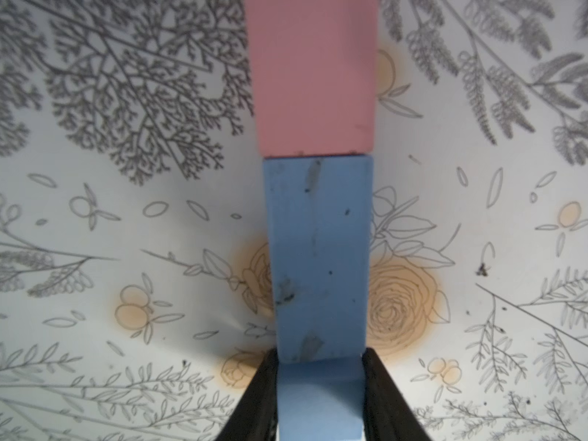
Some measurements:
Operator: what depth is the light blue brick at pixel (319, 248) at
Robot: The light blue brick at pixel (319, 248) sits 6.8cm from the camera.
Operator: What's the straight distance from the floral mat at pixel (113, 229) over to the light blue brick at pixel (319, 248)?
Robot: Straight-line distance, the floral mat at pixel (113, 229) to the light blue brick at pixel (319, 248): 6.3cm.
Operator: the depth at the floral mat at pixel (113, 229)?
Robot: The photo places the floral mat at pixel (113, 229) at a depth of 8.1cm.
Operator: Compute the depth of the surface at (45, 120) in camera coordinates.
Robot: From where the picture was taken, the surface at (45, 120) is about 7.2cm away.
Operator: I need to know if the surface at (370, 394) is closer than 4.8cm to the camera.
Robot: no
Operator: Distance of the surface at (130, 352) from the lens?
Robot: The surface at (130, 352) lies at roughly 9.4cm from the camera.
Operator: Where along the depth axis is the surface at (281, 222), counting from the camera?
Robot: The scene depth at the surface at (281, 222) is 6.6cm.
